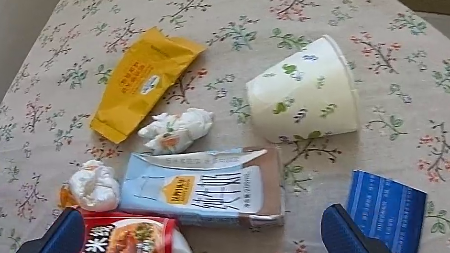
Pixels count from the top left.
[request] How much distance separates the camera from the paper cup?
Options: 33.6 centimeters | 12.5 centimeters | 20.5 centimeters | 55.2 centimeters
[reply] 20.5 centimeters
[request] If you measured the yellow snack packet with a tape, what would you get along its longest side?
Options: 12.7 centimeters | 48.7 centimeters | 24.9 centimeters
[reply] 12.7 centimeters
